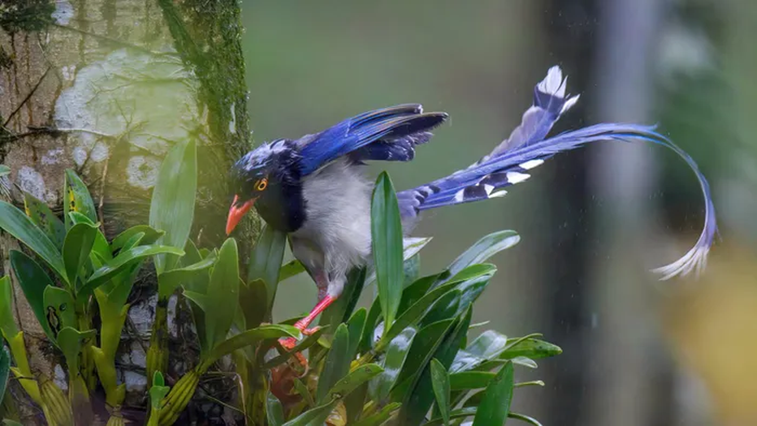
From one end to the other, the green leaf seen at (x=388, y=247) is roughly 0.5 ft.
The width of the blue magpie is 0.4 ft.
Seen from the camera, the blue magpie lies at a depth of 4.3 ft.
